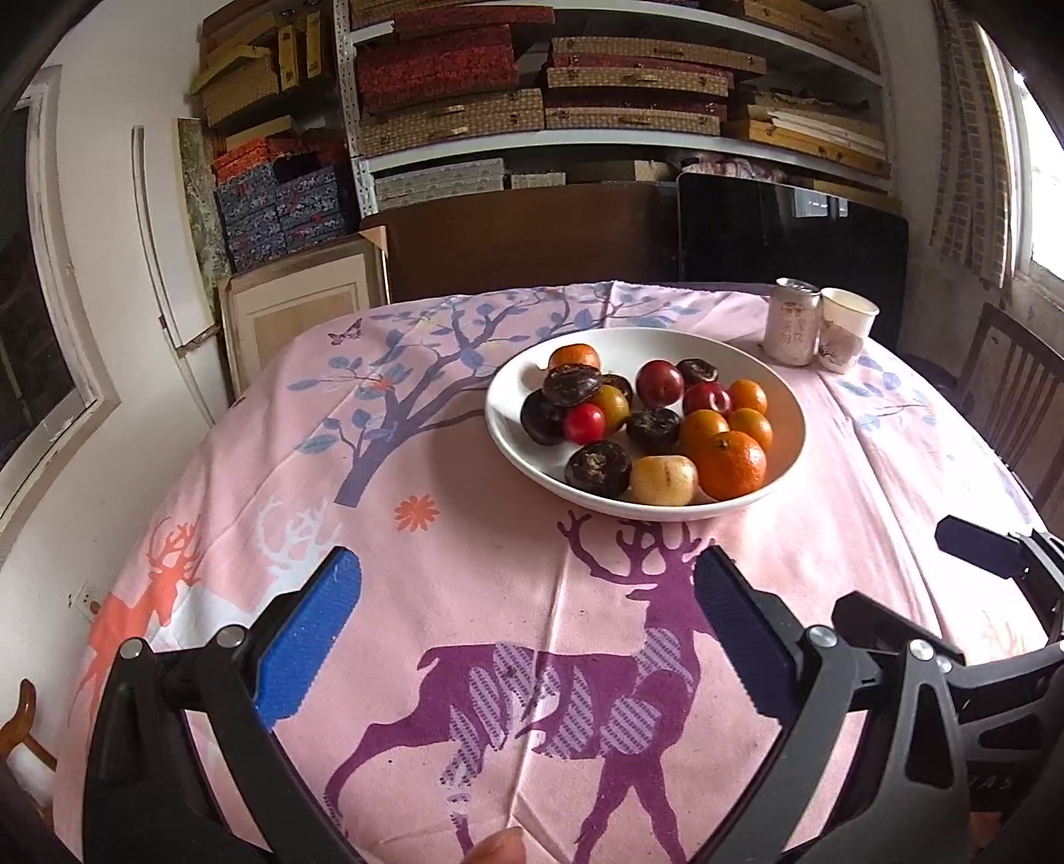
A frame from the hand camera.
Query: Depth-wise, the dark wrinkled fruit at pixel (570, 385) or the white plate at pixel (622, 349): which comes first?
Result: the dark wrinkled fruit
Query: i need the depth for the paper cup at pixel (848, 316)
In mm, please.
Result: 321 mm
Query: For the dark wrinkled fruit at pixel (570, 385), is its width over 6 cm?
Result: no
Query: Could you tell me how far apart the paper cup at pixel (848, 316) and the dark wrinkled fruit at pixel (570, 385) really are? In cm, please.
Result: 33.1 cm
